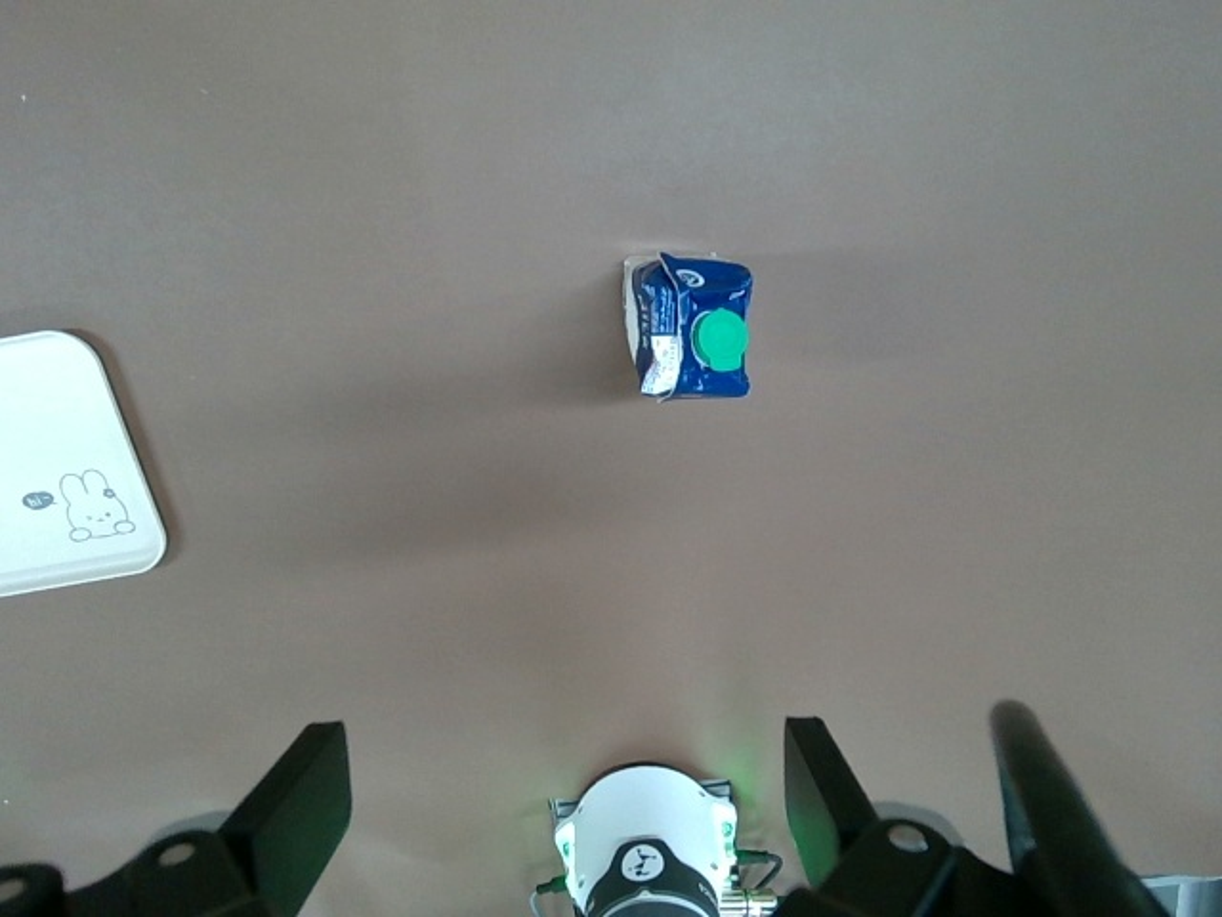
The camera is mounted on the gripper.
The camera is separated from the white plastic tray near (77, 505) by 648 mm.
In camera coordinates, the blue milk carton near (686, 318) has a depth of 418 mm.
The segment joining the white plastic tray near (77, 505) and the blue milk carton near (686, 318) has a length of 579 mm.
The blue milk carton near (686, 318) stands 204 mm high.
